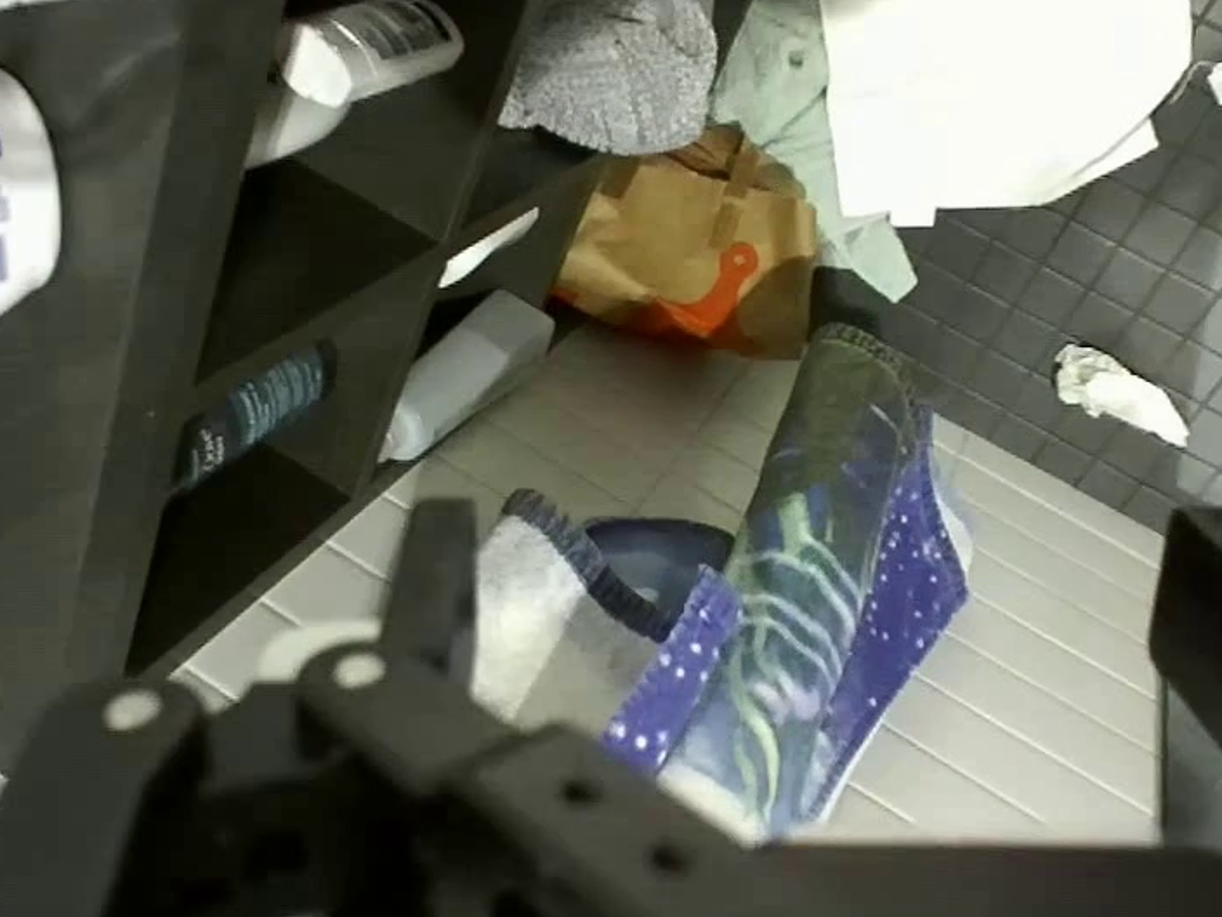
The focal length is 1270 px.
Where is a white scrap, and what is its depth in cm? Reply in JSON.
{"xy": [1099, 386], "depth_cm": 127.5}
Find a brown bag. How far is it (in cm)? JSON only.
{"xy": [691, 256], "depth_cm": 111.9}
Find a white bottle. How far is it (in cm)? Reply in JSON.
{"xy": [483, 355], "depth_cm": 100.0}
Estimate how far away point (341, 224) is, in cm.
74.5
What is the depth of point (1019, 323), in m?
1.334
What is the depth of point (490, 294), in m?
1.064
